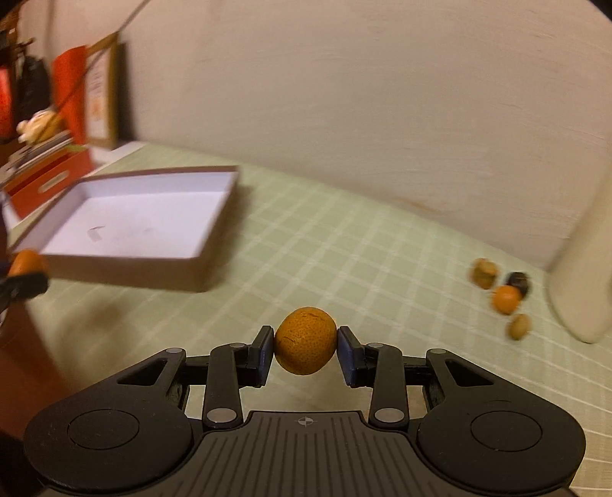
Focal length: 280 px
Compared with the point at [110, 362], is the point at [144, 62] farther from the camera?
yes
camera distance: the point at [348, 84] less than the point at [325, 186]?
yes
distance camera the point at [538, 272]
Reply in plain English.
The depth is 32.3 cm.
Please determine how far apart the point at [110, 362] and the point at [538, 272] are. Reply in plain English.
54.1 cm
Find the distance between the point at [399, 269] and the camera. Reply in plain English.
31.4 cm or so.
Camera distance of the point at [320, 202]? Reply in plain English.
It's about 40.9 cm away.
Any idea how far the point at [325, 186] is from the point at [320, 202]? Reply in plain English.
Around 5.1 cm, point to point.
